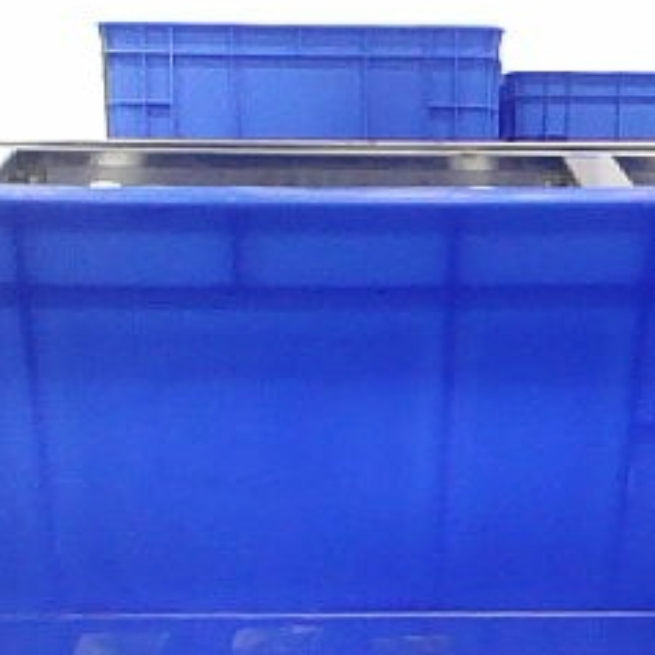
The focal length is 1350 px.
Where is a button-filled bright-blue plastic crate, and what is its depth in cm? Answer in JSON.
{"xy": [182, 78], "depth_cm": 141.3}
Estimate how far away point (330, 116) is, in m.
1.43
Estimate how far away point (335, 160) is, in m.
1.10
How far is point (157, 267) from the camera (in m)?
0.43
